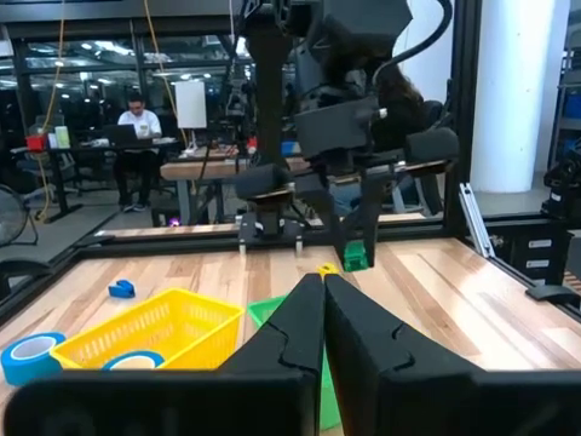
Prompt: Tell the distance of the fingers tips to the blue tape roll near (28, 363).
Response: About 0.412 m

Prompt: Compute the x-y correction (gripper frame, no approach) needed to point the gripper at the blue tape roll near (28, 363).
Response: Left 0.273 m, down 0.213 m

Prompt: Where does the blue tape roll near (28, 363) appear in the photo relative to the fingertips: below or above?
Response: Below

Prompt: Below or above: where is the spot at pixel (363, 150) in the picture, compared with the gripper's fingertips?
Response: Above

